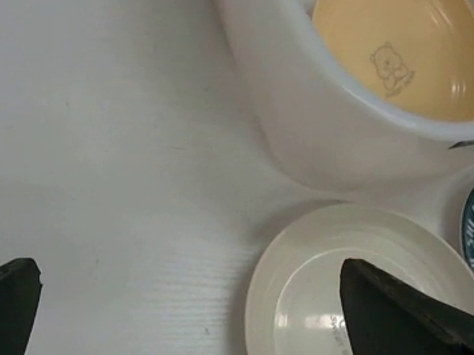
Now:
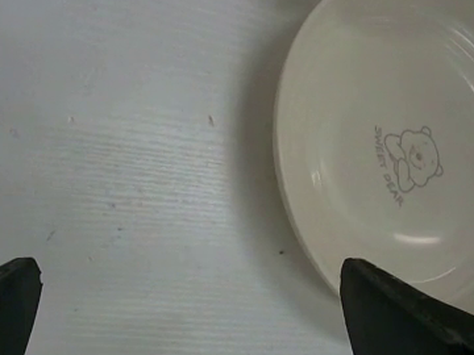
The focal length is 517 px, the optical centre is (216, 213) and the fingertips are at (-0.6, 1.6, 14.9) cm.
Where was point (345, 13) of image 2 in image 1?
[296, 240]
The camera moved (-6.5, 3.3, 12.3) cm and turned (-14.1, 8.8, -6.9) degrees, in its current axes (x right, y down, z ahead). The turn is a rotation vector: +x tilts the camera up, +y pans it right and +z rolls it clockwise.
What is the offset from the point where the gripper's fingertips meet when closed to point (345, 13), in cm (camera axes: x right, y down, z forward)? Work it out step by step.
Match in image 1: (296, 240)
Lens distortion: small
Corrected for the turn = (296, 240) rotated by (14.1, -8.8, 6.9) degrees = (220, 117)
Parallax in x = 220 - 345 = -125 px
Pixels from centre = 220 - 216 = 4 px
Depth = (focal length * move right - pixels from centre * move ahead) / parallax = (517 * (-6.5) - 4 * 12.3) / (-125) = (-3360.5 - 49.2) / (-125) = -3409.7 / (-125) = 27.3 cm
Right of the camera ≈ 6.9 cm
Down from the camera ≈ -10.7 cm
From the fingertips = (right, down, depth) - fingertips = (6.9, -10.7, 27.3) - (-0.6, 1.6, 14.9) = (7.5, -12.3, 12.4) cm
Would the fingertips close on that exact spot? no
